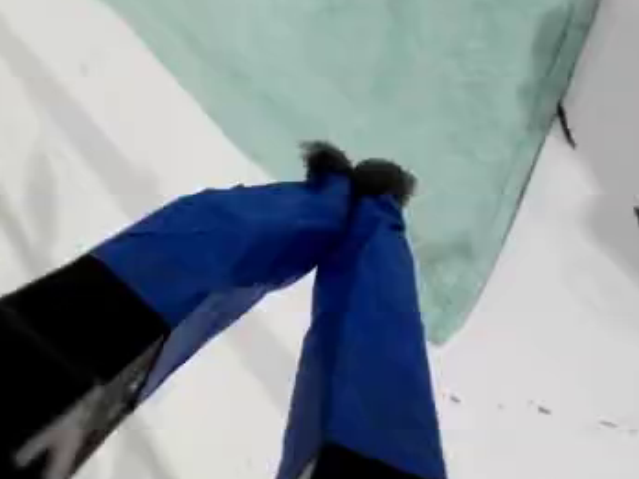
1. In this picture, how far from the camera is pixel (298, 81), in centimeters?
28.9cm
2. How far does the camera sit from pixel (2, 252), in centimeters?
61.9cm
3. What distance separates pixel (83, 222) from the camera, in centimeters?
49.0cm
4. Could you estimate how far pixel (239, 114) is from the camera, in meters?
0.326m
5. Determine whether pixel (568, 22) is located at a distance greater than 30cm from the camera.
no
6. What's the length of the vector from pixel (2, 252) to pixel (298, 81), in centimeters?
39.5cm
